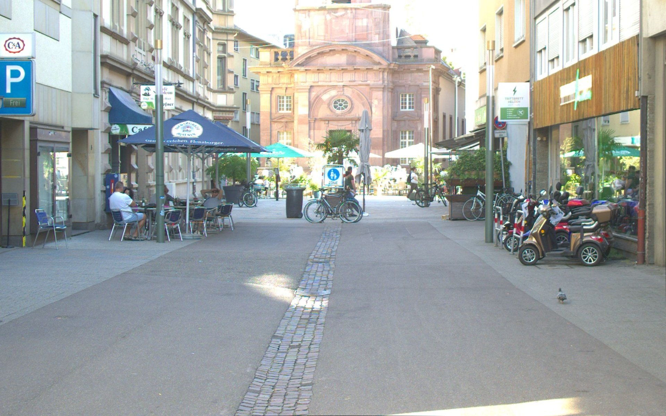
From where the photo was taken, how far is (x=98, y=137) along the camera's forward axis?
30.0m

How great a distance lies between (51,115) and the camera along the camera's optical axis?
25.1 meters

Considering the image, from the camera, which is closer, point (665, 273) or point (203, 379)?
point (203, 379)

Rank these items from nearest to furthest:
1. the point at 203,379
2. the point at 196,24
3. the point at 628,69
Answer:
the point at 203,379, the point at 628,69, the point at 196,24

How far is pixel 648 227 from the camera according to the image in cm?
1955

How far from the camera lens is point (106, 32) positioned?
29.0 metres

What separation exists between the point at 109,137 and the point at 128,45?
3597mm

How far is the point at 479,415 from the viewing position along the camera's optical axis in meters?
7.88

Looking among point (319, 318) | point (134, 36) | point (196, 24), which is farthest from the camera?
point (196, 24)

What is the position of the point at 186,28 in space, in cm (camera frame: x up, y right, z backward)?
(654, -543, -4467)

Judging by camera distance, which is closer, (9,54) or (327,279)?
(327,279)

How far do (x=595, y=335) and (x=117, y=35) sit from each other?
2266 centimetres

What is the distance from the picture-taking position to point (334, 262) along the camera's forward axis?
21.4 meters

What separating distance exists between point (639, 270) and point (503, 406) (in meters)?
11.3

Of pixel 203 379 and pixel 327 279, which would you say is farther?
pixel 327 279

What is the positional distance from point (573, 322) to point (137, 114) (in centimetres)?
2116

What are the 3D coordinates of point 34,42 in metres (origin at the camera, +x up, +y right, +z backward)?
(2.94, -5.43, -21.79)

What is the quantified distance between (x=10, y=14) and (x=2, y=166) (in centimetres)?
336

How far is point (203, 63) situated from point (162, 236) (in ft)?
76.8

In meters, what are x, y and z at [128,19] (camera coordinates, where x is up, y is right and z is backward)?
(5.18, -5.71, -33.65)

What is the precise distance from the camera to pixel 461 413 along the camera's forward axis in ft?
26.2

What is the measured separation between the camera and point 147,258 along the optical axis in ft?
71.0

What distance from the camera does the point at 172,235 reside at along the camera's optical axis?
2648 centimetres
